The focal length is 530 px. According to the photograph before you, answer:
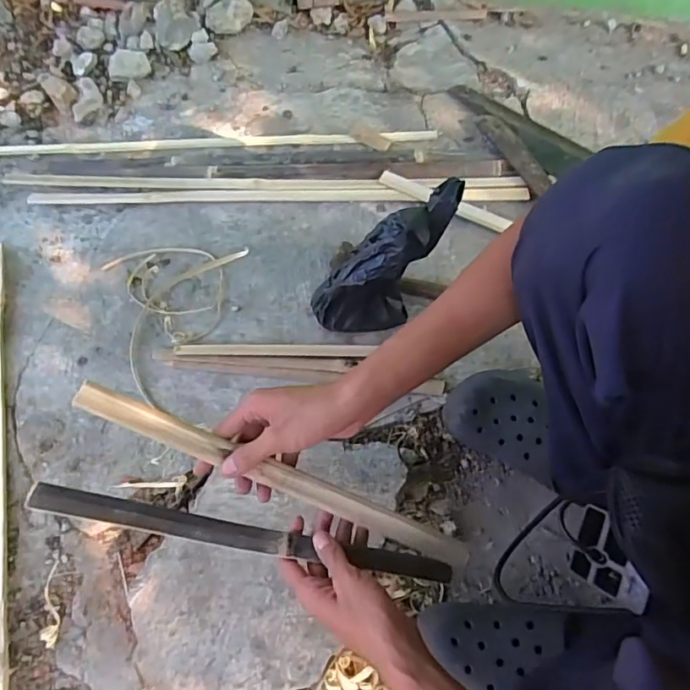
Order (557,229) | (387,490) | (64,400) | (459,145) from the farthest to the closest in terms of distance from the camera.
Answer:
(459,145) > (64,400) > (387,490) > (557,229)

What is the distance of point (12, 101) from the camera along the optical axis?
1105mm

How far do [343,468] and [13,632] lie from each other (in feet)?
1.498

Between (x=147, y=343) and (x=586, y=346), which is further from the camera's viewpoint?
(x=147, y=343)

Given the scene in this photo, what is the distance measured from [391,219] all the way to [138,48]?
825mm

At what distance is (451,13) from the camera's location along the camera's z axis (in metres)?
1.153

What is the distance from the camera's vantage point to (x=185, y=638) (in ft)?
1.928

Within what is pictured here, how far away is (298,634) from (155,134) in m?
0.938

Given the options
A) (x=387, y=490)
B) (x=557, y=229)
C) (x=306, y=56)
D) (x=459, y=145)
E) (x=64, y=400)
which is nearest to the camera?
(x=557, y=229)

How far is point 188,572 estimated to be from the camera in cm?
61.6

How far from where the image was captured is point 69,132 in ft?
3.559

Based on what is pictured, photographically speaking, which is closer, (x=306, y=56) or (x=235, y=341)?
(x=235, y=341)

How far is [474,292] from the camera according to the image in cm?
47.8

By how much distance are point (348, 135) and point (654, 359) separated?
0.800 metres

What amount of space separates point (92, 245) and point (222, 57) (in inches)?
20.64

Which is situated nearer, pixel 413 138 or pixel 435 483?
pixel 435 483

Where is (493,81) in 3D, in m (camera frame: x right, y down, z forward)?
(0.293, -0.520, 1.068)

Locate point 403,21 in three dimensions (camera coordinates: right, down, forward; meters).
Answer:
(0.127, -0.700, 1.171)

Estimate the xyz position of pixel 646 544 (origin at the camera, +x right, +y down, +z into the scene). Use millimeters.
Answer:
(197, 130, 351)

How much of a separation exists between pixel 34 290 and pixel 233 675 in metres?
0.687

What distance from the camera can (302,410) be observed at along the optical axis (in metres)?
0.475

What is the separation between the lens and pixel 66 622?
0.646 meters

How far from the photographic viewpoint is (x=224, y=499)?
651 millimetres
